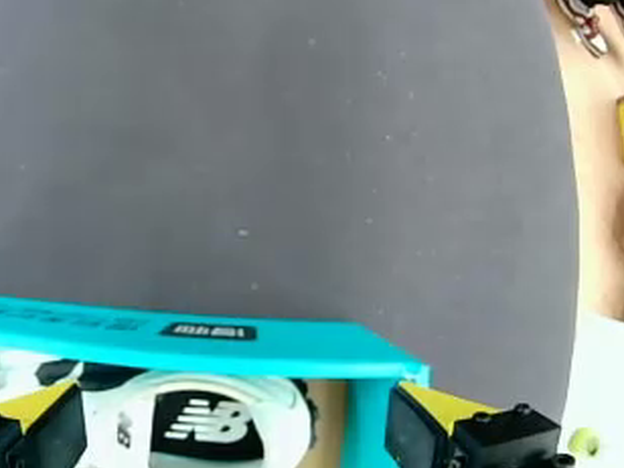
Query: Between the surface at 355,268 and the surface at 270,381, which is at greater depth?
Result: The surface at 355,268
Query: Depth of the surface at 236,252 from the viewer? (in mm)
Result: 324 mm
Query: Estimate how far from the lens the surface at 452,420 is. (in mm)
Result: 90 mm
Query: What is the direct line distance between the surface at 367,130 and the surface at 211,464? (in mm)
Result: 276 mm
